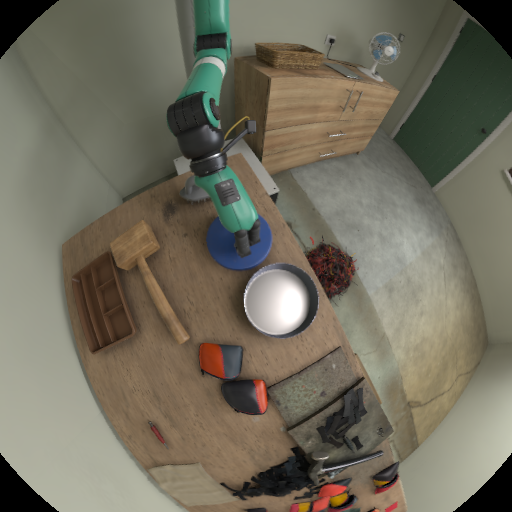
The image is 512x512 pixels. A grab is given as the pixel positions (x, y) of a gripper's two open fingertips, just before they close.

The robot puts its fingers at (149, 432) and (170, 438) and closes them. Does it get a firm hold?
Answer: Yes

